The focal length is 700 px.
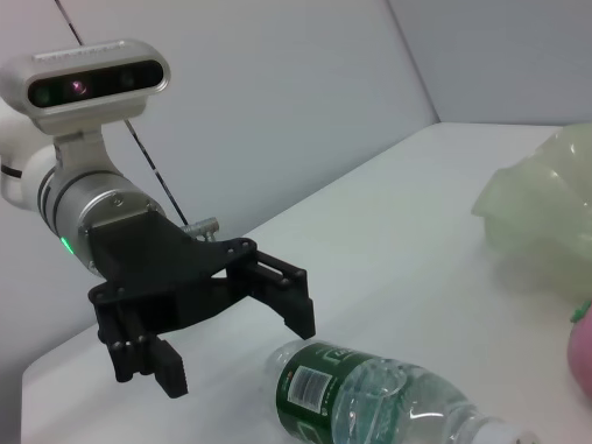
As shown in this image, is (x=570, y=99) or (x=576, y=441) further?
(x=570, y=99)

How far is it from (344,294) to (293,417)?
0.709 ft

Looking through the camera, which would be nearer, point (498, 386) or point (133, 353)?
point (133, 353)

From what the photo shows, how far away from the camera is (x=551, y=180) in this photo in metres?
0.533

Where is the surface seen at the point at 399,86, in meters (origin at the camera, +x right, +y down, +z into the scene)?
(0.133, -0.174, 0.912)

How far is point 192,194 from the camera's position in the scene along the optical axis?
885mm

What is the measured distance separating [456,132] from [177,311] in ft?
1.907

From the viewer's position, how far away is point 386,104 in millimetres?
914

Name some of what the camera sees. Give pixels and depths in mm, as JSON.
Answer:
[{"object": "bottle", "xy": [386, 415], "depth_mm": 340}]

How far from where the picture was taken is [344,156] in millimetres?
918

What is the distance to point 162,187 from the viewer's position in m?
0.875

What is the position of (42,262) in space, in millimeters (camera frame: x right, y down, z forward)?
(-297, 48, 834)

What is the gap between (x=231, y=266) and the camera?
0.372 meters

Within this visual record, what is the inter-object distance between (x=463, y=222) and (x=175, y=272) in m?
0.334

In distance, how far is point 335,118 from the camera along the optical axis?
0.902m

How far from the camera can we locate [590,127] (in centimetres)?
54.4

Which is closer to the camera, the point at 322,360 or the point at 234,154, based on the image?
the point at 322,360

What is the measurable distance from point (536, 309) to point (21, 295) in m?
0.610
